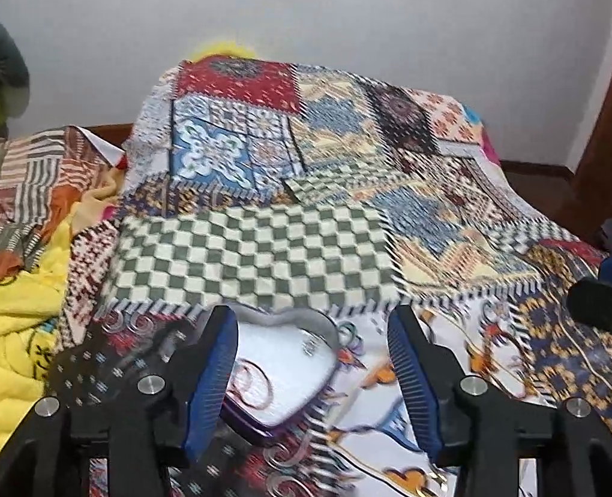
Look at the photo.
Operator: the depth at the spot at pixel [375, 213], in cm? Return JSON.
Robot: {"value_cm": 35.2}
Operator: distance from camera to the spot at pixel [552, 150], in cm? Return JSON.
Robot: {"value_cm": 187.3}
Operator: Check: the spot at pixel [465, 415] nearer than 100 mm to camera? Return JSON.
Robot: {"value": true}
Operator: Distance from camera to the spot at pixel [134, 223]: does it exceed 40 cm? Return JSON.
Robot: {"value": false}
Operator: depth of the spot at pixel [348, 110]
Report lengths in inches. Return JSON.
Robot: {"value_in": 27.0}
